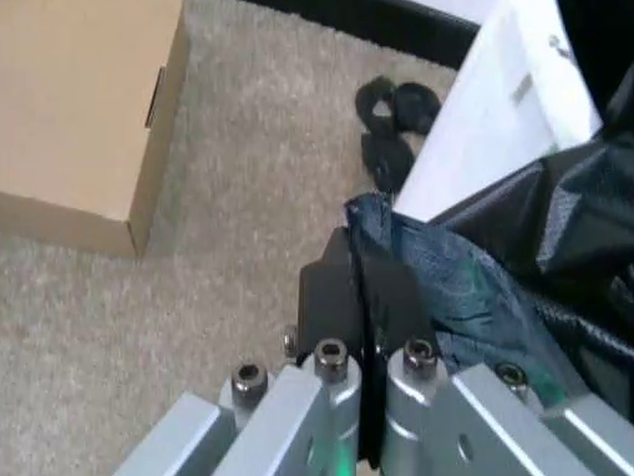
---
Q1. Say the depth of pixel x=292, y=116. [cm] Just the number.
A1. 43.1

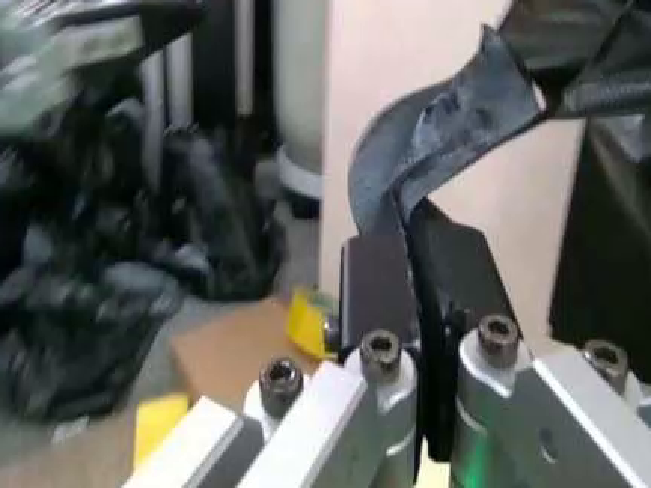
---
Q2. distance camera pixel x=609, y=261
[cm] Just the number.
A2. 37.8

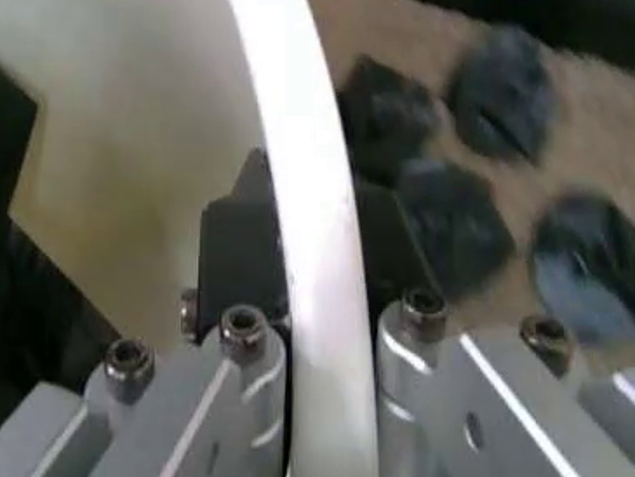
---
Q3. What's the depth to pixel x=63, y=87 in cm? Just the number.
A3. 19.7

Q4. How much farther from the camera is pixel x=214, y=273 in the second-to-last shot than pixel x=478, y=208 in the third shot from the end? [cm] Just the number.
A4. 79.0

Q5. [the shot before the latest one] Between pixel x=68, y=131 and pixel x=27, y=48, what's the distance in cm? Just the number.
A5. 81.0

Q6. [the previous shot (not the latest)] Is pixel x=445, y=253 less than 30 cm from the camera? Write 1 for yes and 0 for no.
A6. 1

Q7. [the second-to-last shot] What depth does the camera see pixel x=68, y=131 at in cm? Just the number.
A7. 89.3

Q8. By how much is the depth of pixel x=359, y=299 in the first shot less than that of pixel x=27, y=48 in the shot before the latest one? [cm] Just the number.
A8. 6.3

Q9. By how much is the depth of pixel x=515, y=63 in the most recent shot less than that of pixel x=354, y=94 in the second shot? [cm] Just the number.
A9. 33.8

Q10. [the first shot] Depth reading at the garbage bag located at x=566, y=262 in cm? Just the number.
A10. 11.3

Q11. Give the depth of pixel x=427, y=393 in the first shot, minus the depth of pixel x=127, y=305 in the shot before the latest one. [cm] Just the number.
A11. -78.3

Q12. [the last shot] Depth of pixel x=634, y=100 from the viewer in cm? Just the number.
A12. 38.3

